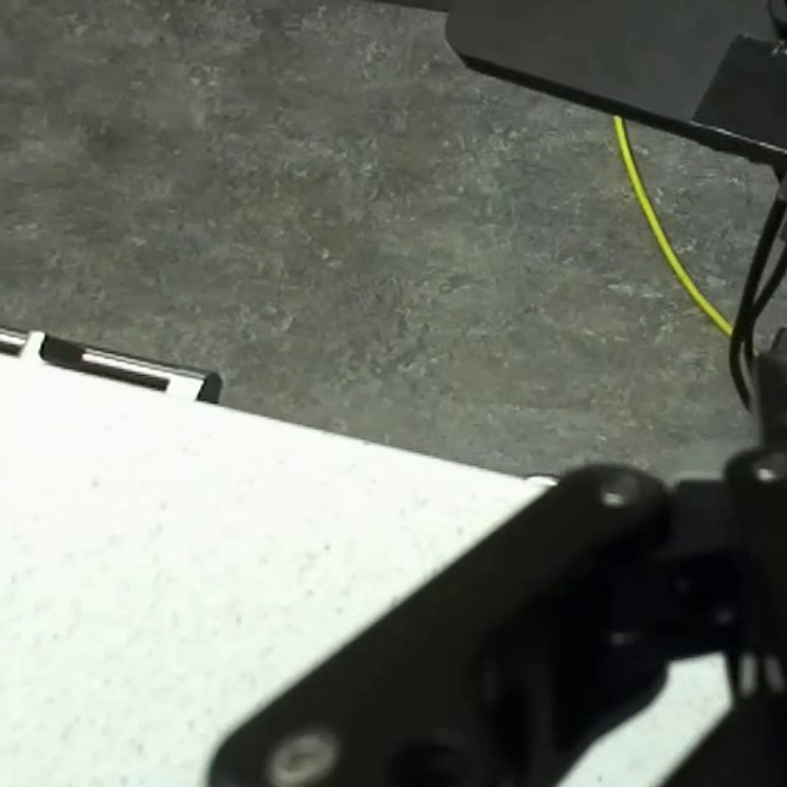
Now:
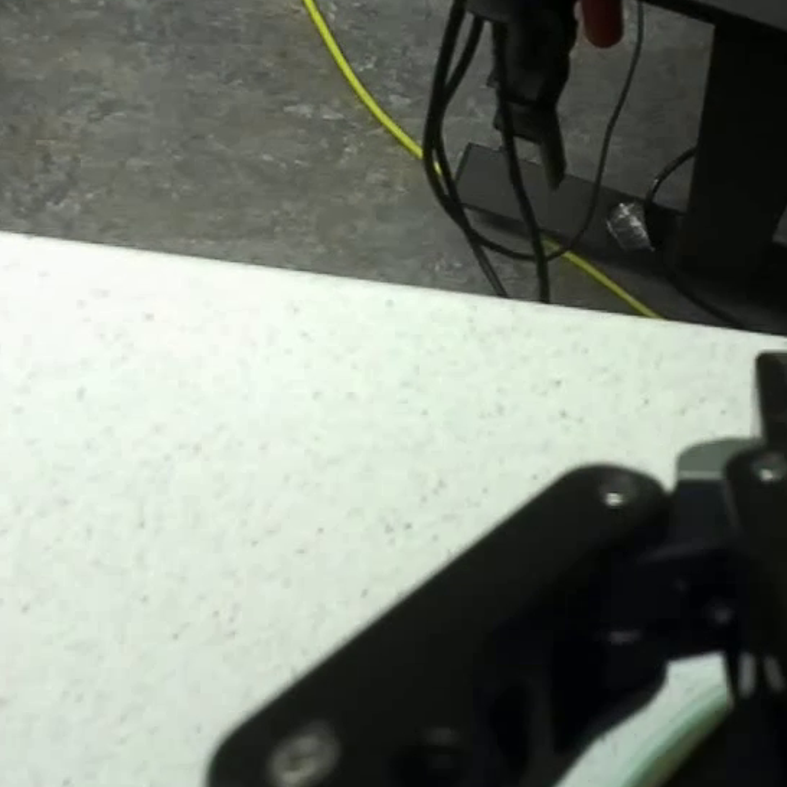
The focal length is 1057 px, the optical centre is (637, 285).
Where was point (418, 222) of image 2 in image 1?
[727, 403]
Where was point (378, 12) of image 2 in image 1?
[701, 197]
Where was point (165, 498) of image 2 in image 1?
hidden
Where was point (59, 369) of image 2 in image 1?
[376, 576]
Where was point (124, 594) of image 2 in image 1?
out of view
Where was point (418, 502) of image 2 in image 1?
hidden
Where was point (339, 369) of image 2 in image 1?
hidden
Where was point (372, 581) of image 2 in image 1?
out of view
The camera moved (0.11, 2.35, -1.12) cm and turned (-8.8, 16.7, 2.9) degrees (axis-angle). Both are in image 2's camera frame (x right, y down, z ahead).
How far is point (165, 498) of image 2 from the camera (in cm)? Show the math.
Match in image 1: hidden, so can't triangulate
Depth ≈ 31.0 cm
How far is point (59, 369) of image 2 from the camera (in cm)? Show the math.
Match in image 1: (376, 576)
Lens distortion: small
Corrected for the turn = (376, 576) rotated by (8.8, -16.7, -2.9) degrees = (41, 453)
Parallax in y = 453 - 369 = 84 px
Pixels from centre = 453 - 285 = 168 px
Depth = (focal length * move down - pixels from centre * move ahead) / parallax = (1057 * 2.35 - 168 * (-1.12)) / 84 = (2483.95 - (-188.16)) / 84 = 2672.11 / 84 = 31.8 cm
